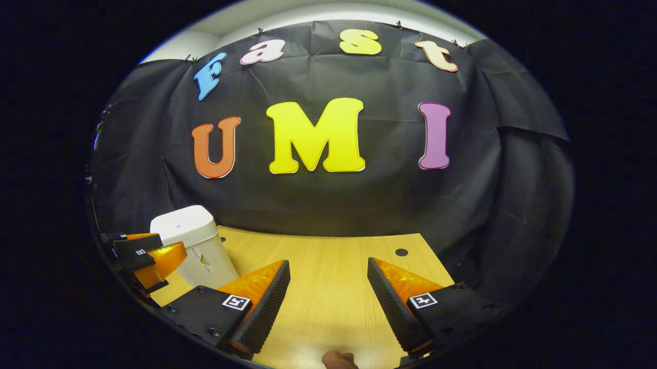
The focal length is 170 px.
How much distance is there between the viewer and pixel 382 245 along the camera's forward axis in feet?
2.174

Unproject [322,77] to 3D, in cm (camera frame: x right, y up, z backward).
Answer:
(-3.6, 50.8, -51.2)

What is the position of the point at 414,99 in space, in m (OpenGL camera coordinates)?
(0.324, 0.401, -0.489)

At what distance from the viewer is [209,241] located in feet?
1.052

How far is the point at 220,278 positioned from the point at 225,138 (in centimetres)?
63.5

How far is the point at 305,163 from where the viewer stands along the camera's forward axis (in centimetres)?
59.5

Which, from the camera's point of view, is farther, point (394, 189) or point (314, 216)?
point (314, 216)

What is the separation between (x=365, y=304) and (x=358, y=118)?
2.251 ft

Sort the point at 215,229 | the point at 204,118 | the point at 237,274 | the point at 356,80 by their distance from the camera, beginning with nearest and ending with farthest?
the point at 215,229, the point at 237,274, the point at 356,80, the point at 204,118

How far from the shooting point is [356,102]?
52.2 centimetres

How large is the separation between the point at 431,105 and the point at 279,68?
0.663 metres

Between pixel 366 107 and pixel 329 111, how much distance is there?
0.135 metres

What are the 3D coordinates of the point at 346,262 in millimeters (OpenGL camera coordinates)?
(57, -310, -566)

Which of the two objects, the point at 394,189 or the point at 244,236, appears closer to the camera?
the point at 394,189

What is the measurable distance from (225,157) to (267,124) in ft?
0.861

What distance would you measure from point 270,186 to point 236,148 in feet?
0.805

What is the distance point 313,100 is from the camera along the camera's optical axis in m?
0.538

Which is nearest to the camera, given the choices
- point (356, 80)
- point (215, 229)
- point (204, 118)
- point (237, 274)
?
point (215, 229)

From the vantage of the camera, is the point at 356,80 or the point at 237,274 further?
the point at 356,80

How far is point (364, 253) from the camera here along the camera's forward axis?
615mm

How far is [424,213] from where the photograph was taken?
2.118ft

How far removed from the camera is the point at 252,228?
2.390 feet

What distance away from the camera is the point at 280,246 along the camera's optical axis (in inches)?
25.74
